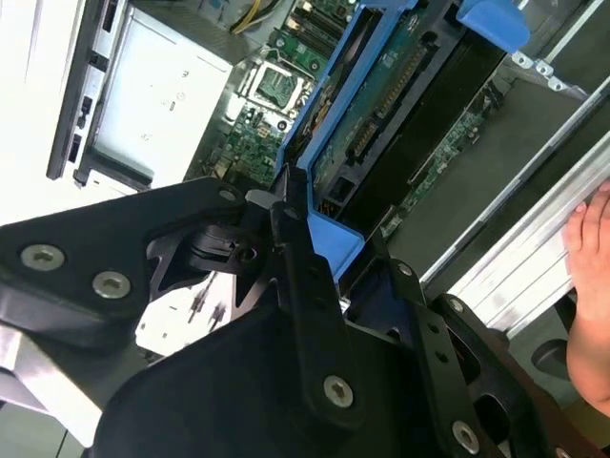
Query: Depth estimate for the disk at pixel (381, 106), please. Give it in inches. Answer in a sentence.
Result: The disk at pixel (381, 106) has a depth from the camera of 4.5in.
Query: What is the Euclidean distance between the surface at (20, 355) and the disk at pixel (381, 106) in inches? Answer in a sentence.
Result: In the real scene, the surface at (20, 355) and the disk at pixel (381, 106) are separated by 4.1in, point to point.
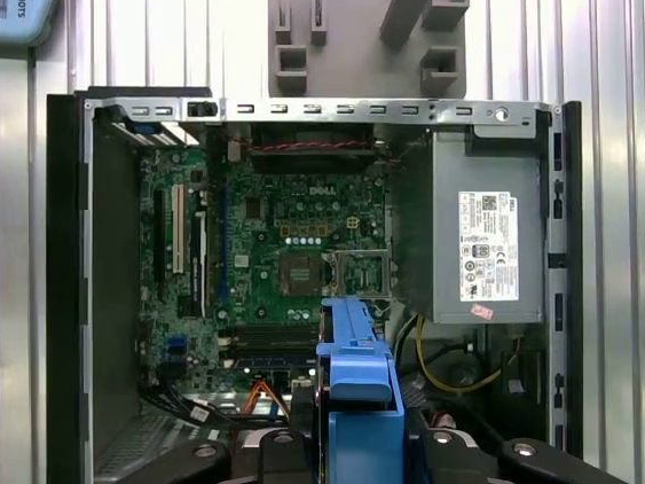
Query: Depth estimate for the power supply at pixel (484, 240), please. Give it in inches. Answer in a sentence.
Result: The power supply at pixel (484, 240) has a depth from the camera of 12.7in.
Query: What is the Euclidean distance between the power supply at pixel (484, 240) and the motherboard at pixel (281, 251) in inches? Answer in a sentence.
Result: In the real scene, the power supply at pixel (484, 240) and the motherboard at pixel (281, 251) are separated by 8.1in, point to point.
